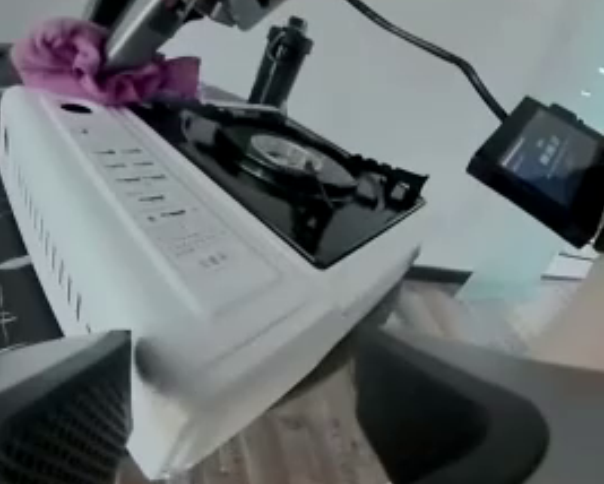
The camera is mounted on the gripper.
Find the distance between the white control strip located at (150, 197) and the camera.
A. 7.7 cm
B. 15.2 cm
B.
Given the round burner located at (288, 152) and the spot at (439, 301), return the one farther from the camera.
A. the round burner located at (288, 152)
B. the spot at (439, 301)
B.
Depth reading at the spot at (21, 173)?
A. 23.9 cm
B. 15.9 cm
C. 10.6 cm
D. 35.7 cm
B.
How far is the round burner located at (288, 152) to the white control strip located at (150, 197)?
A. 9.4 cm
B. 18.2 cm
B.
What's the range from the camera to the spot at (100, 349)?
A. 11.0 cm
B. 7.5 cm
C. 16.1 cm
B.
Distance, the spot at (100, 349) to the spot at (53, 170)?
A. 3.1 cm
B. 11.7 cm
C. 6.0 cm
B.
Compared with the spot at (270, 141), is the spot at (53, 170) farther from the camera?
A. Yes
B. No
B.
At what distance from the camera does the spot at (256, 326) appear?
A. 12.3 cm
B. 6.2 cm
A.
